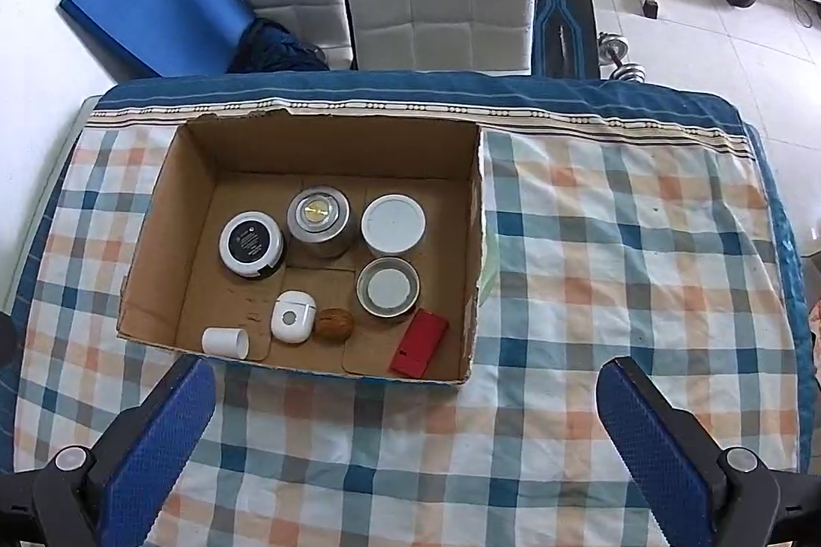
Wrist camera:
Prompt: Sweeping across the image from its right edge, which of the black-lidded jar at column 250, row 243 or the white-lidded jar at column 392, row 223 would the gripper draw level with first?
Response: The white-lidded jar.

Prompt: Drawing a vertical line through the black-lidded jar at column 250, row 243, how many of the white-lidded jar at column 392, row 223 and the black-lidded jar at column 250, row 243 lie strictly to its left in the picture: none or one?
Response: None.

